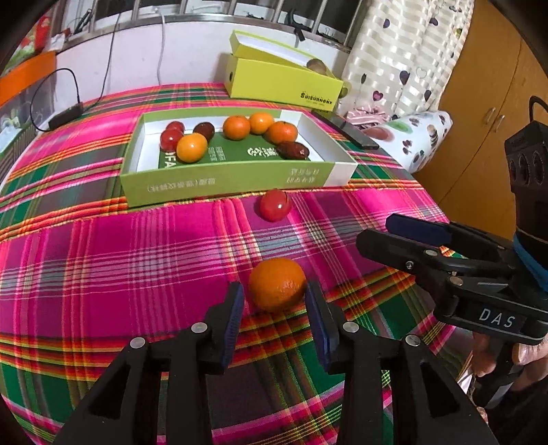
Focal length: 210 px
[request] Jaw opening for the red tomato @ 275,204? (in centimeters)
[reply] Best guess: 2.9 centimeters.
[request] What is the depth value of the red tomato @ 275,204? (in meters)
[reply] Its depth is about 0.174 meters.
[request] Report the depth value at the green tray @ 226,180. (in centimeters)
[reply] Somewhere near 17.7 centimeters.
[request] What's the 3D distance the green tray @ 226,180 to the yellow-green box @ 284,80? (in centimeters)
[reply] Roughly 36.9 centimeters.
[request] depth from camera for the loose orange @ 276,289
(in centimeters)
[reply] It's roughly 11.6 centimeters from the lens.
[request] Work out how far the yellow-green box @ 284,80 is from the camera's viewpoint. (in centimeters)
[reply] The camera is 38.7 centimeters from the yellow-green box @ 284,80.
